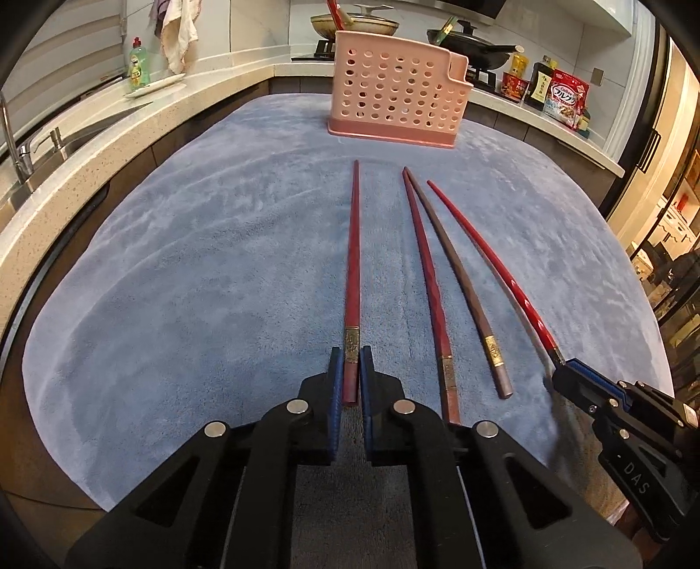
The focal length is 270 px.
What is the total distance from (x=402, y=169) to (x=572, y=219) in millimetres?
256

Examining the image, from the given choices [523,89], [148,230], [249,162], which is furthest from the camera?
[523,89]

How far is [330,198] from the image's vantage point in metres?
0.22

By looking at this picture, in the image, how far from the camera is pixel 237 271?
0.16 metres

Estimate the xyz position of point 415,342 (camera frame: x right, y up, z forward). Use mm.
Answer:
(37, -33, 146)

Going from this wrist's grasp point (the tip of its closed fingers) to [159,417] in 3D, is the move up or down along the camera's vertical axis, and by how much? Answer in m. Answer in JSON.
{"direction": "down", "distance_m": 0.035}

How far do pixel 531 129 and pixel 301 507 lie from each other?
0.98 m

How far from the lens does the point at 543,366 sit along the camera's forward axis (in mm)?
141

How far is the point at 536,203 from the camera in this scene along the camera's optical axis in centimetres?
27.5

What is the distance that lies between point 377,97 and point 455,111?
0.11 m

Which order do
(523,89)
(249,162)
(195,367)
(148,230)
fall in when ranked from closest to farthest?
1. (195,367)
2. (148,230)
3. (249,162)
4. (523,89)

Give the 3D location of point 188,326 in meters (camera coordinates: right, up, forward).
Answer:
(-0.095, -0.025, 0.135)

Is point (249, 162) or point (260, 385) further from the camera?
point (249, 162)

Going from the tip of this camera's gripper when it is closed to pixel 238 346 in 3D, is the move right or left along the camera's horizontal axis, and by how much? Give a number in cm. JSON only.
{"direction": "left", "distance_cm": 6.0}

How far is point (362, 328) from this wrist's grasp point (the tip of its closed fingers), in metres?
0.02

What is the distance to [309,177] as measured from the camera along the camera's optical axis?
9.27 inches

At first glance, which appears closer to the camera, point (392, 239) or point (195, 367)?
point (195, 367)

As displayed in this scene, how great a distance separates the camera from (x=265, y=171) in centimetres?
23.8

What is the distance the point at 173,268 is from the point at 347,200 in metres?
0.15

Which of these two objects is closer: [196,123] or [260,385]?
[260,385]

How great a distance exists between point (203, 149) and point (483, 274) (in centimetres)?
33.7

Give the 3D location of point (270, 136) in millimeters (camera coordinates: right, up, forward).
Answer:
(-103, 188, 296)

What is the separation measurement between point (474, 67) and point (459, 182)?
85.7 cm

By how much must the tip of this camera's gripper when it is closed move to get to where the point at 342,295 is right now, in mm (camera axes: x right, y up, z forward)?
(-5, 28, 29)

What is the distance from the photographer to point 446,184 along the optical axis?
26.0 centimetres

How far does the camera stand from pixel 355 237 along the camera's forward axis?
0.628 ft

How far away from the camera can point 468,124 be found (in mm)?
460
